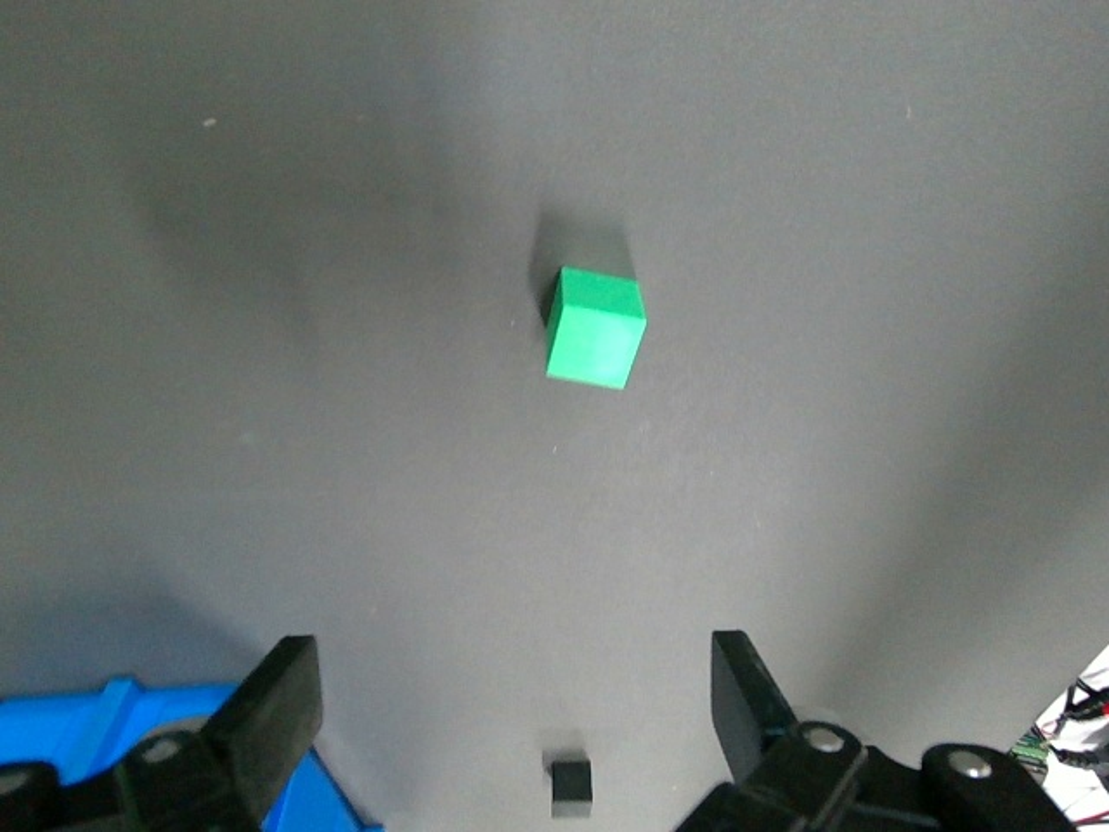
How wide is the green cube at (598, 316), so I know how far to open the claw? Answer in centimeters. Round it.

4

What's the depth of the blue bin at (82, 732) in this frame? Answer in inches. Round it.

18

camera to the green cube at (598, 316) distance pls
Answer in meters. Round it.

0.27

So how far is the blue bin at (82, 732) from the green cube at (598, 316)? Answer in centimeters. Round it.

47

